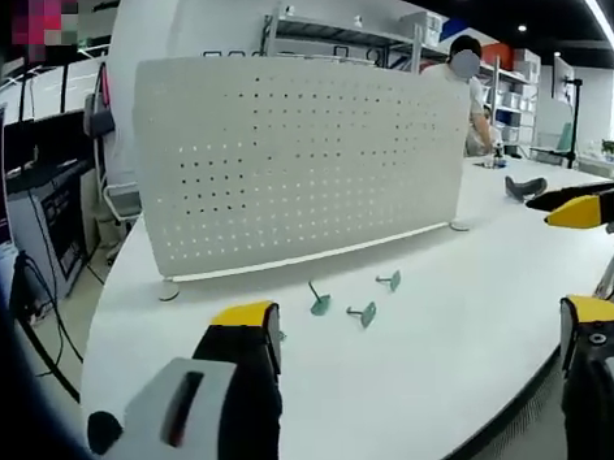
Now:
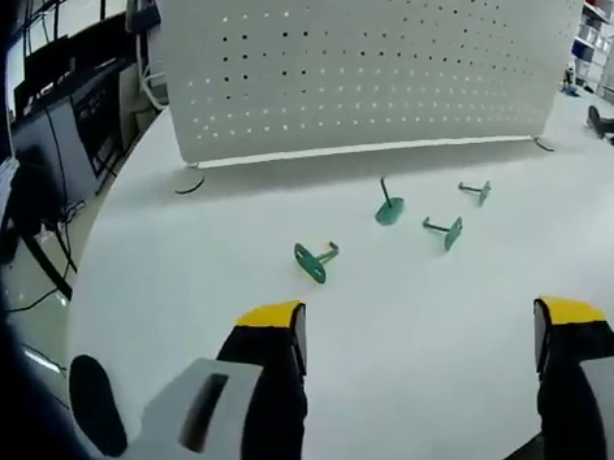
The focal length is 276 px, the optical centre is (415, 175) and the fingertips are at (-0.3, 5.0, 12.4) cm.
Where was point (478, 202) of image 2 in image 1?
[390, 288]
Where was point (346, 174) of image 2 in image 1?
[286, 281]
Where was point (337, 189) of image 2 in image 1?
[281, 292]
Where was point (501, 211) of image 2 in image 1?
[415, 293]
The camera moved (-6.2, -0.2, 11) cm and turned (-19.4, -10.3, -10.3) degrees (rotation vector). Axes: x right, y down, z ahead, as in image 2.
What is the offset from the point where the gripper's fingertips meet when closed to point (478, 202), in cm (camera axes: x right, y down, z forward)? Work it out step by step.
Same point in image 1: (390, 288)
Lens distortion: too large to triangulate
Depth by eye: about 36.7 cm
Right of the camera = (x - centre x) * depth / focal length = (478 - 415) * 36.7 / 276 = 8.4 cm
Down from the camera = (y - centre y) * depth / focal length = (202 - 175) * 36.7 / 276 = 3.6 cm
From the fingertips = (right, down, depth) - fingertips = (8.4, 3.6, 36.7) - (-0.3, 5.0, 12.4) = (8.7, -1.4, 24.3) cm
Between the fingers? no
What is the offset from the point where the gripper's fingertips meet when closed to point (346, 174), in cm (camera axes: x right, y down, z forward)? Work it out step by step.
Same point in image 1: (286, 281)
Lens distortion: too large to triangulate
Depth by eye: about 36.6 cm
Right of the camera: about -9.4 cm
Down from the camera: about -0.1 cm
From the fingertips = (right, down, depth) - fingertips = (-9.4, -0.1, 36.6) - (-0.3, 5.0, 12.4) = (-9.1, -5.1, 24.2) cm
Between the fingers? no
